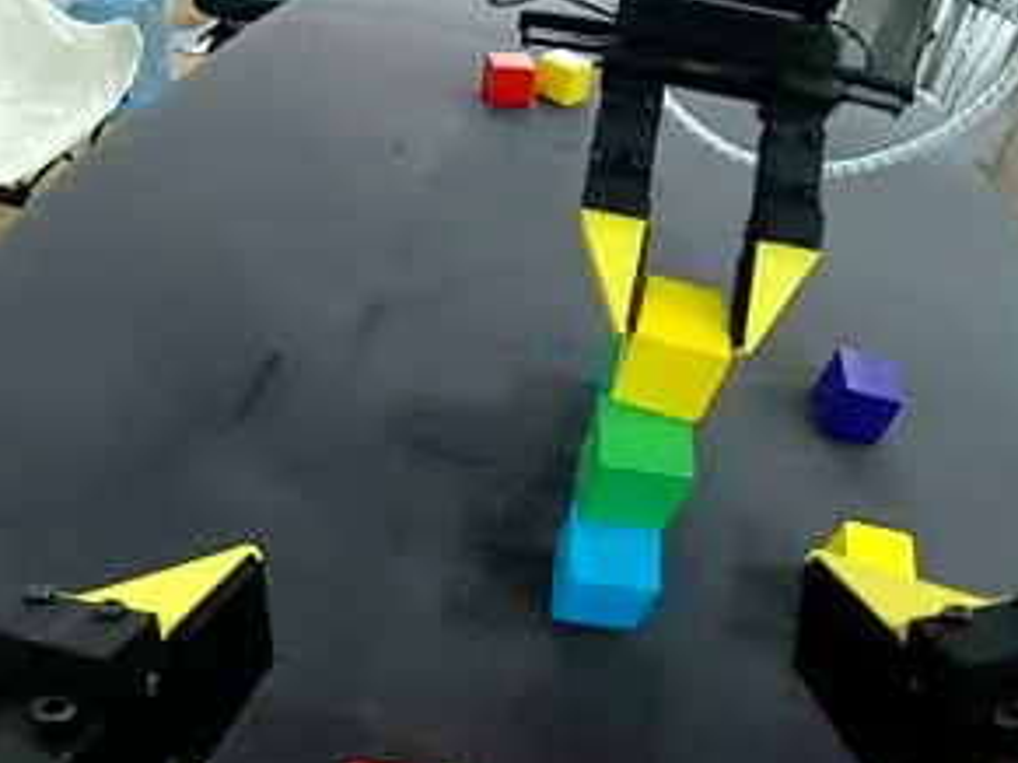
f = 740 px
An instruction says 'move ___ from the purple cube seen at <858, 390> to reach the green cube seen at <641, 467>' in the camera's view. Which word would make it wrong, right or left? right
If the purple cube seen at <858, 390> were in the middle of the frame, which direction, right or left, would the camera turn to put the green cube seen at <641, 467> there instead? left
